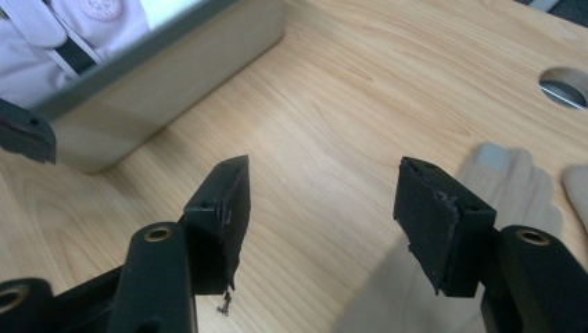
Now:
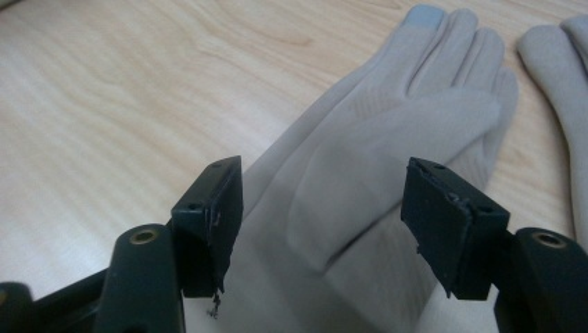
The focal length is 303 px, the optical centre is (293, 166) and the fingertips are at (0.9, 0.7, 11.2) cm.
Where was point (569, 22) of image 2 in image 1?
out of view
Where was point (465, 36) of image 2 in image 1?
[524, 180]
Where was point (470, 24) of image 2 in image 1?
[527, 166]
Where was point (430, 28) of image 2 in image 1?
[497, 170]
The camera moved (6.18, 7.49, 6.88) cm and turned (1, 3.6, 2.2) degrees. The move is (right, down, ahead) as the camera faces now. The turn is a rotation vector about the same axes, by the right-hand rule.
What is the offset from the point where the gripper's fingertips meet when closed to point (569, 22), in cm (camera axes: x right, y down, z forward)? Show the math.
Same point in image 1: out of view, so can't triangulate
Estimated depth ~ 16.4 cm
Right of the camera = (x - centre x) * depth / focal length = (569 - 293) * 16.4 / 303 = 14.9 cm
Down from the camera = (y - centre y) * depth / focal length = (22 - 166) * 16.4 / 303 = -7.8 cm
From the fingertips = (right, down, depth) - fingertips = (14.9, -7.8, 16.4) - (0.9, 0.7, 11.2) = (14.0, -8.5, 5.2) cm
Between the fingers? no
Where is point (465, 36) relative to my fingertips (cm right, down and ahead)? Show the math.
Same point in image 1: (524, 180)
Lens distortion: small
Corrected for the turn = (524, 180) rotated by (-1, -3.6, -2.2) degrees = (496, 176)
Disparity in y = 176 - 36 = 140 px
Pixels from centre = 176 - 166 = 10 px
Depth = (focal length * move down - pixels from centre * move ahead) / disparity = (303 * 7.49 - 10 * 6.88) / 140 = (2269.47 - 68.8) / 140 = 2200.67 / 140 = 15.7 cm
Right of the camera = (x - centre x) * depth / focal length = (465 - 293) * 15.7 / 303 = 8.9 cm
Down from the camera = (y - centre y) * depth / focal length = (36 - 166) * 15.7 / 303 = -6.7 cm
From the fingertips = (right, down, depth) - fingertips = (8.9, -6.7, 15.7) - (0.9, 0.7, 11.2) = (8.0, -7.4, 4.5) cm
Between the fingers? no
